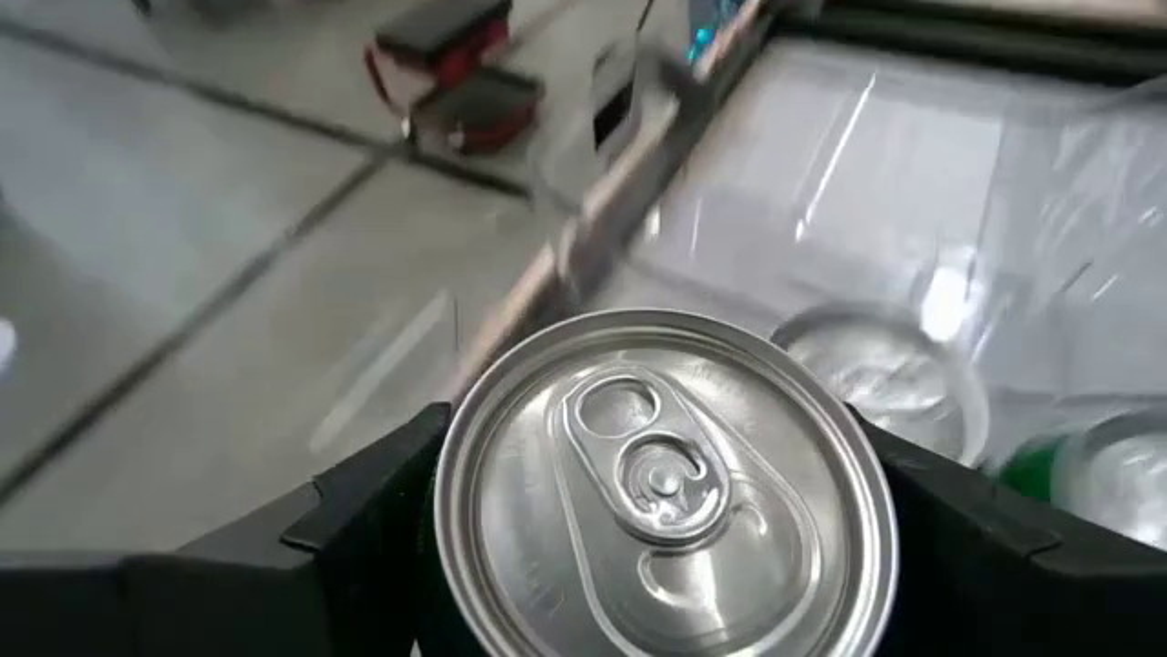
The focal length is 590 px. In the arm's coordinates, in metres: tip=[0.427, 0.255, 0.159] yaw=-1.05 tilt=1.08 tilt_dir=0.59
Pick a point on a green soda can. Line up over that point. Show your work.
Green soda can: pixel (666, 482)
Spot straight below the gripper: (642, 436)
Error right in the image ≈ 0.004 m
Error up in the image ≈ -0.022 m
Image right, in the arm's axes = (cos(yaw), sin(yaw)) = (cos(-1.05), sin(-1.05)) = (0.498, -0.867)
Image up, in the arm's axes = (-sin(yaw), cos(yaw)) = (0.867, 0.498)
Move = error right × image right + error up × image up = 0.004 × (0.498, -0.867) + (-0.022) × (0.867, 0.498) = (-0.017, -0.014) m
New position = tip + move = (0.427, 0.255) + (-0.017, -0.014) = (0.410, 0.241) m
Length of the move = √((-0.017)² + (-0.014)²) = 0.022 m
Lined up to begin with (within 0.02 m)? 0.022 ≥ 0.02, so no
